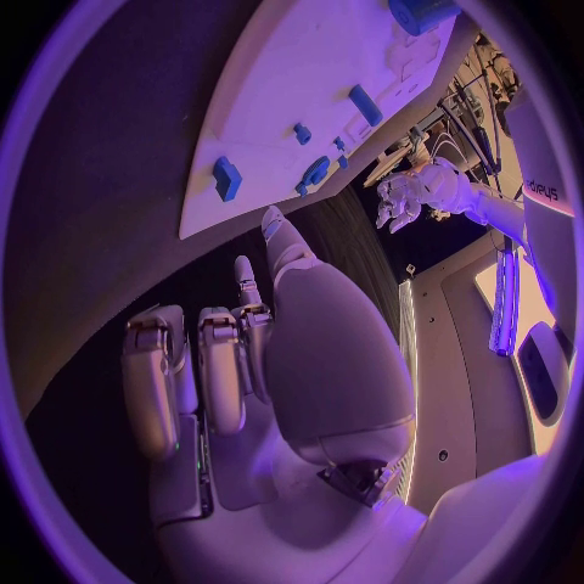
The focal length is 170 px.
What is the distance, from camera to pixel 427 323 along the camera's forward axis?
1684 mm

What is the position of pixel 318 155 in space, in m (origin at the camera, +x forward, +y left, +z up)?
(0.233, -0.050, 0.181)

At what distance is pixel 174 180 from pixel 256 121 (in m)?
0.073

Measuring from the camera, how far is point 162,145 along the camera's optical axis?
0.227 feet

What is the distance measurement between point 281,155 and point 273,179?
0.141 feet

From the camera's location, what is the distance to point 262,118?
3.52 inches

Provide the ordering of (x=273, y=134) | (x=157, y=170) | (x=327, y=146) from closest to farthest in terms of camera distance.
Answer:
(x=157, y=170) → (x=273, y=134) → (x=327, y=146)

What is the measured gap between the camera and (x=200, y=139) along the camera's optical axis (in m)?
0.086

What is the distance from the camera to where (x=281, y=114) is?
9.7 cm

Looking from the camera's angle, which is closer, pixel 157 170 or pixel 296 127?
pixel 157 170

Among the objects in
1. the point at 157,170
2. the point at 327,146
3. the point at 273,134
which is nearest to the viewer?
the point at 157,170

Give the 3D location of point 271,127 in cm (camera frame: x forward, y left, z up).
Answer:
(10.3, 1.2, 10.3)

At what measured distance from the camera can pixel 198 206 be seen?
14.5cm

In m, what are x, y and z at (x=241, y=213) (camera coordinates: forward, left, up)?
(0.233, 0.071, 0.095)

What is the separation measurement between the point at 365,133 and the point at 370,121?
0.186 m

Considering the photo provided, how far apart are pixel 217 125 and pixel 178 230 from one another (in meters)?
0.114

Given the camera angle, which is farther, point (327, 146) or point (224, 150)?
point (327, 146)

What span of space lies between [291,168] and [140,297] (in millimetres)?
273

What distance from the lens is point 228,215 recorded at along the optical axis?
20.9cm

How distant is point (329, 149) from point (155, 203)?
0.266m

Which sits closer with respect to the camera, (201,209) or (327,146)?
(201,209)

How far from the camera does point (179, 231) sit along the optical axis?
154 mm

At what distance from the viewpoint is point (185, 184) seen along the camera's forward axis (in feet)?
0.371
